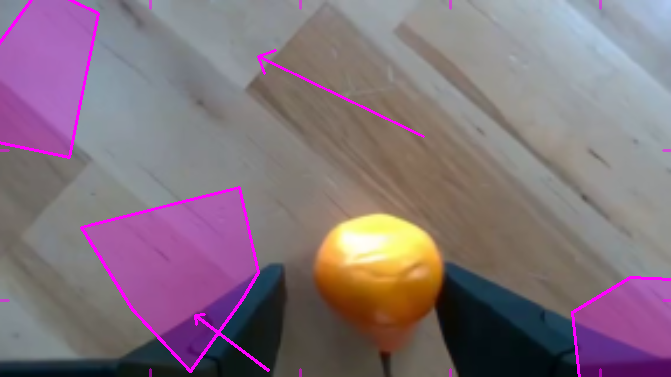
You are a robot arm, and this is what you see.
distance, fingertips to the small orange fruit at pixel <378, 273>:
2.4 cm
